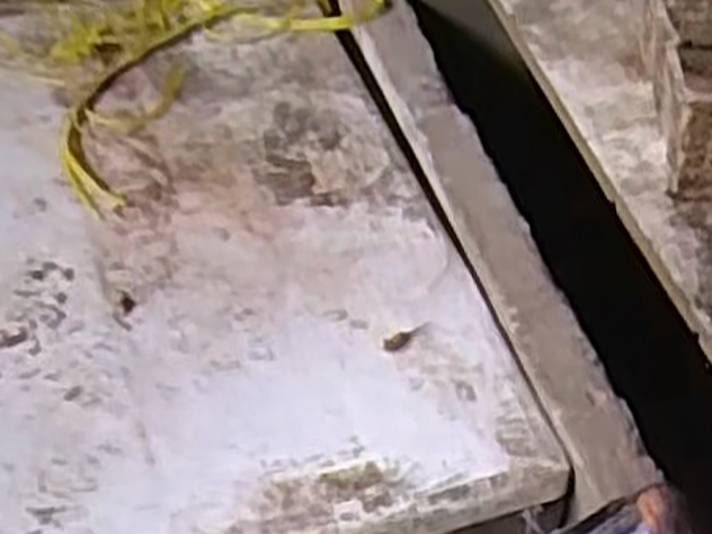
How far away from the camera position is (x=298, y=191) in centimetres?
135.9

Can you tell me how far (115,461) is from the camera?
3.593ft

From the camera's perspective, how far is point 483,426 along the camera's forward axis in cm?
111.9

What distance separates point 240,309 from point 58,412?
0.646 feet

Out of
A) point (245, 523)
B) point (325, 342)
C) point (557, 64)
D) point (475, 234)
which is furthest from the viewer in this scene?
point (557, 64)

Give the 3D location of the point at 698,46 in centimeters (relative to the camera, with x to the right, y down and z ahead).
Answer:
(43.5, -28.4, 150.8)

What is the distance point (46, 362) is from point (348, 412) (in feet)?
0.925

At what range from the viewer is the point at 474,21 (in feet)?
5.615

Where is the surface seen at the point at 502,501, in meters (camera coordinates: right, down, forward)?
(0.131, 0.212, 1.077)

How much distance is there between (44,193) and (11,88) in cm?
20.5

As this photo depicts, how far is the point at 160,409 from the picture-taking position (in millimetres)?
1132

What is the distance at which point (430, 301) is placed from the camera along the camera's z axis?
1.234 meters

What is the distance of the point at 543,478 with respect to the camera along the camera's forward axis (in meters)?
1.083

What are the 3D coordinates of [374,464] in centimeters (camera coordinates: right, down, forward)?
(1.7, 17.9, 110.1)

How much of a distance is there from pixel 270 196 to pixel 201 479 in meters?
0.371

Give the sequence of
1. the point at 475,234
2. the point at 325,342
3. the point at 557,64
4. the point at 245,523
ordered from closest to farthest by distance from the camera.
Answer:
the point at 245,523
the point at 325,342
the point at 475,234
the point at 557,64

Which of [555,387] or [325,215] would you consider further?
[325,215]

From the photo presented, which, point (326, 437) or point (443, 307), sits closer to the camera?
point (326, 437)

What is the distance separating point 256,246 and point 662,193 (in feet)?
1.462

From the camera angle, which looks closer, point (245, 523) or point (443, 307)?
point (245, 523)

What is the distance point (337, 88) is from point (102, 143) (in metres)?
0.277

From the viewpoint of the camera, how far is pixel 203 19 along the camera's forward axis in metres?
1.534

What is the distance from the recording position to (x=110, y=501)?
106.8 centimetres
